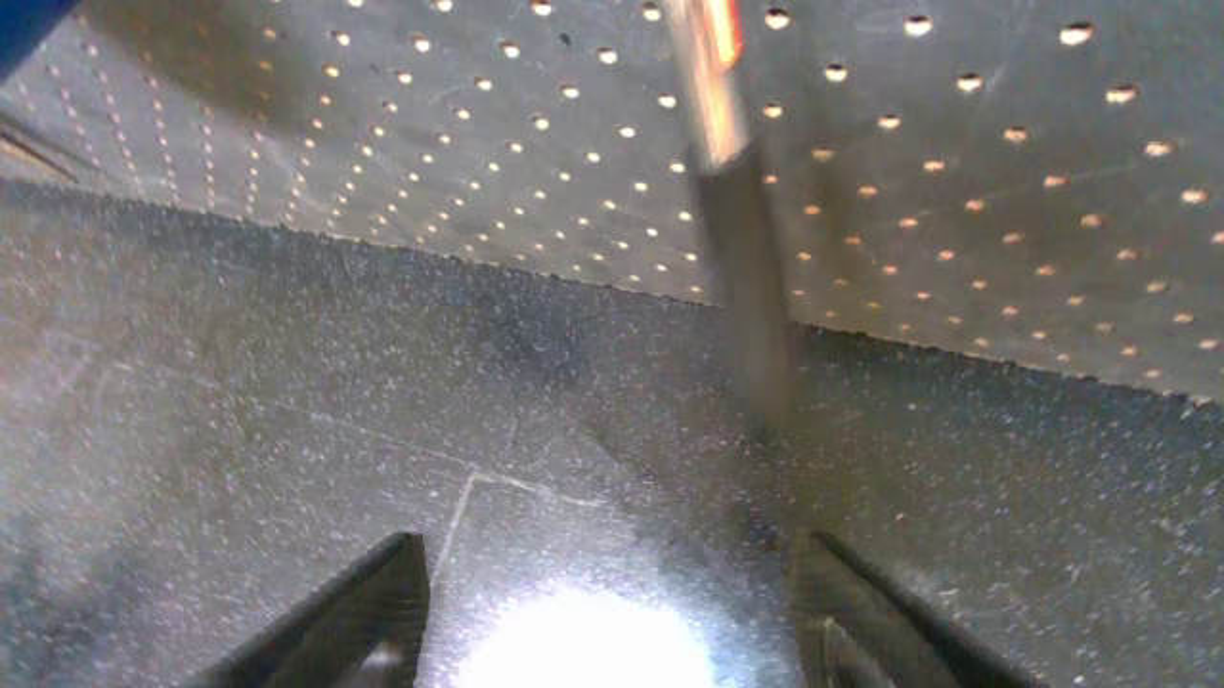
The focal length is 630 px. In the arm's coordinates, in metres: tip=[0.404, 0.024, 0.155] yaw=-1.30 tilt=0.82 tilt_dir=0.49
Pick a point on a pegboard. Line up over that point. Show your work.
Pegboard: at (991, 132)
Spot straight below the gripper: (700, 544)
Offset right in the picture ≈ 0.076 m
Offset up in the picture ≈ 0.086 m
Picture right, in the arm's axes = (cos(yaw), sin(yaw)) = (cos(-1.30), sin(-1.30)) = (0.267, -0.964)
Picture up, in the arm's axes = (-sin(yaw), cos(yaw)) = (0.964, 0.267)
Move = offset right × picture right + offset up × picture up = 0.076 × (0.267, -0.964) + 0.086 × (0.964, 0.267) = (0.103, -0.050) m
Goal = tip + move = (0.404, 0.024) + (0.103, -0.050) = (0.507, -0.026) m
Distance to move = √(0.103² + (-0.050)²) = 0.114 m
Lined up to begin with (within 0.02 m)? 0.114 ≥ 0.02, so no
